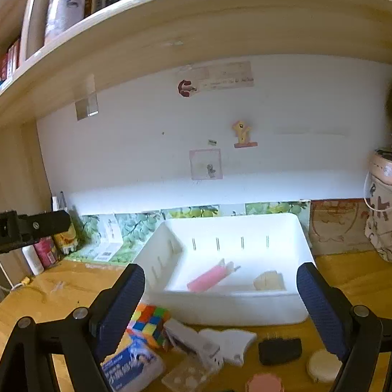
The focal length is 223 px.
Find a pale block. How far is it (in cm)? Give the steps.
Location: (268, 281)
Edge pixels: (253, 281), (284, 280)
Size in pixels = √((284 − 253)² + (281 − 280)²) = 31 px
Real size ≈ 5.6 cm
Depth = focal length × real size ÷ size in pixels = 223 × 5.6 ÷ 31 = 40.3 cm
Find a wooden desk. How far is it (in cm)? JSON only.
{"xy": [380, 297], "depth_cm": 30.4}
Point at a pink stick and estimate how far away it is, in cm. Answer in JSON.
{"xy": [207, 278], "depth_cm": 42.4}
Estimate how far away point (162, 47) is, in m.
0.296
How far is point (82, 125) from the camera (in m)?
0.497
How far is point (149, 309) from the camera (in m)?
0.302
